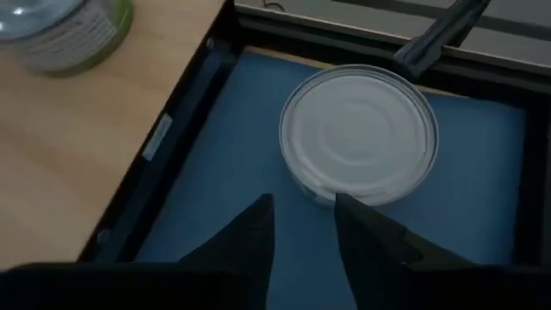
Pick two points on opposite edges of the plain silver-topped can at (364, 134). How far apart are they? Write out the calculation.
Physical size ≈ 8.4 cm
Endpoints: (280, 125), (436, 142)
Size in the image = √((436 - 280)² + (142 - 125)²) = 157 px
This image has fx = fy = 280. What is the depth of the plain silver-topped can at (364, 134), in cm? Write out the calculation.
Depth = focal length · physical size / size in the image = 280 · 8.4 / 157 = 15.0 cm
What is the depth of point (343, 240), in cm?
9.3
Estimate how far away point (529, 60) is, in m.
0.191
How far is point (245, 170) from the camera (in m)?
0.186
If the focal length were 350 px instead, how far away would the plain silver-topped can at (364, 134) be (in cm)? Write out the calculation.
Depth = focal length · physical size / size in the image = 350 · 8.4 / 157 = 18.7 cm
